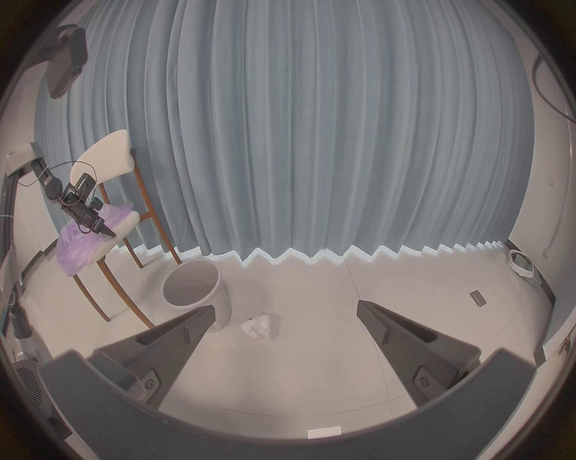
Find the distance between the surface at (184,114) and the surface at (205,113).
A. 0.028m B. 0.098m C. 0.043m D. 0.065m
B
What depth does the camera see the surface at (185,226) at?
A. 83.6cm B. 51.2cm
A
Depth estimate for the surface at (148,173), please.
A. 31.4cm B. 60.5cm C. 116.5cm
B
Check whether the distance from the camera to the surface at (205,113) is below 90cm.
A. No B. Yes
B
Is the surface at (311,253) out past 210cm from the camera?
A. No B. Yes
A
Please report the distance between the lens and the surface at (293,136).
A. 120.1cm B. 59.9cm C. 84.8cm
B
